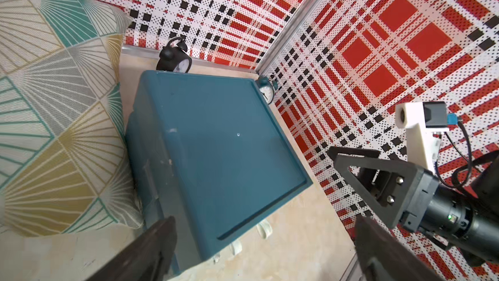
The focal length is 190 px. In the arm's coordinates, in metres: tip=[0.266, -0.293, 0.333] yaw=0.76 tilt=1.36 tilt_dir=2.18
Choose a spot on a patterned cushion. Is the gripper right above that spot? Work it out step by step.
Patterned cushion: pixel (59, 181)
Where the gripper would land: (189, 271)
Error right in the image ≈ -0.134 m
Error up in the image ≈ 0.079 m
Image right, in the arm's axes = (cos(yaw), sin(yaw)) = (cos(0.76), sin(0.76)) = (0.725, 0.689)
Image up, in the arm's axes = (-sin(yaw), cos(yaw)) = (-0.689, 0.725)
Move = error right × image right + error up × image up = -0.134 × (0.725, 0.689) + 0.079 × (-0.689, 0.725) = (-0.152, -0.035) m
Goal = tip + move = (0.266, -0.293) + (-0.152, -0.035) = (0.114, -0.328) m
Distance to move = √((-0.152)² + (-0.035)²) = 0.156 m
Lined up (within 0.02 m)? 0.156 ≥ 0.02, so no
